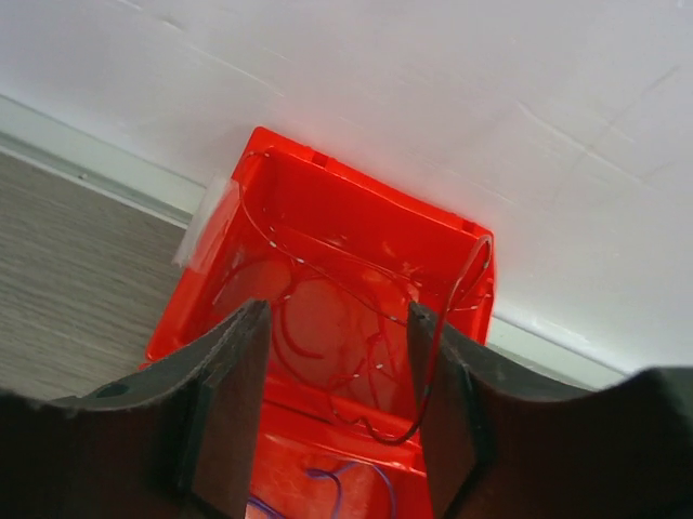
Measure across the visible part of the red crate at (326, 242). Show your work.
True size ≈ 17.7 cm
Opposite edges: (253, 490), (391, 188)
Apparent size = √((391 - 253)² + (490 - 188)²) = 332 px
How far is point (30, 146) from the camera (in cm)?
25.6
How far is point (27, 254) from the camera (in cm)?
22.7
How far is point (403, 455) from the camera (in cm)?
18.0
